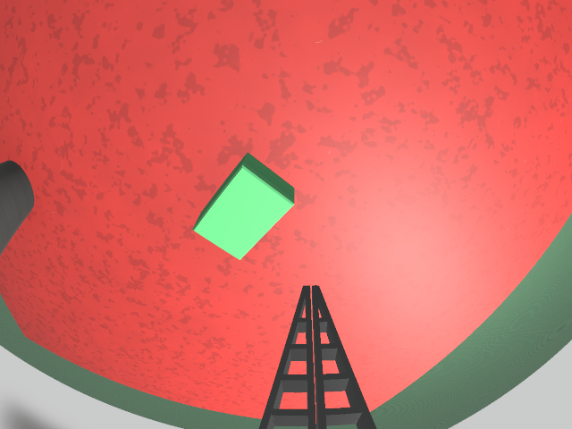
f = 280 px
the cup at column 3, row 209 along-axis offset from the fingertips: 0.010 m.
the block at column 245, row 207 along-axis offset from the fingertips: 0.039 m.
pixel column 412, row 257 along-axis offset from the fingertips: 0.068 m.
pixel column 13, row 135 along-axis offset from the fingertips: 0.056 m.
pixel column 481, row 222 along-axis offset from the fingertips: 0.069 m.
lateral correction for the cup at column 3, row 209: Left.
